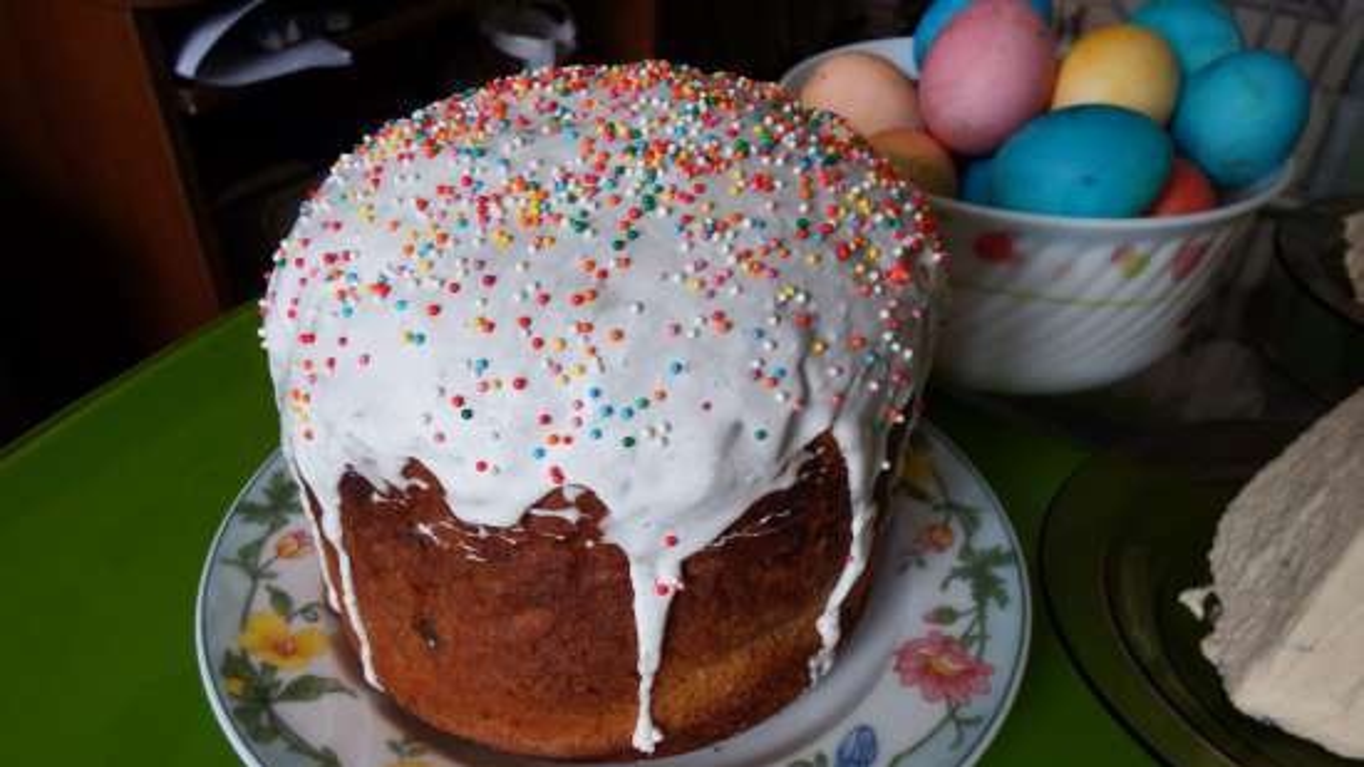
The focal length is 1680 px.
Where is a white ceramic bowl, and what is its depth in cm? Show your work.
Position in the image: (1065, 281)
Opposite edges: (782, 83), (1194, 306)
Apparent span = √((1194 - 782)² + (306 - 83)²) = 468 px
Real span ≈ 15.5 cm
Depth = focal length × real span / apparent span = 1680 × 15.5 / 468 = 55.6 cm
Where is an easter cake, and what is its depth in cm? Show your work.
Position in the image: (601, 400)
Opposite edges: (502, 748), (700, 73)
Apparent span = √((700 - 502)² + (748 - 73)²) = 703 px
Real span ≈ 18.6 cm
Depth = focal length × real span / apparent span = 1680 × 18.6 / 703 = 44.4 cm
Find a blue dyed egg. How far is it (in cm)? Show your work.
Position in the image: (1085, 165)
Opposite edges: (993, 174), (1171, 152)
Apparent span = √((1171 - 993)² + (174 - 152)²) = 179 px
Real span ≈ 5.7 cm
Depth = focal length × real span / apparent span = 1680 × 5.7 / 179 = 53.5 cm
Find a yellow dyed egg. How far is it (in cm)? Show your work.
Position in the image: (1119, 73)
Opposite edges: (1062, 70), (1179, 75)
Apparent span = √((1179 - 1062)² + (75 - 70)²) = 117 px
Real span ≈ 3.9 cm
Depth = focal length × real span / apparent span = 1680 × 3.9 / 117 = 56.0 cm
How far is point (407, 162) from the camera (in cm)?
46.7
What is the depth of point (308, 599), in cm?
50.7
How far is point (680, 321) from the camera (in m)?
0.422
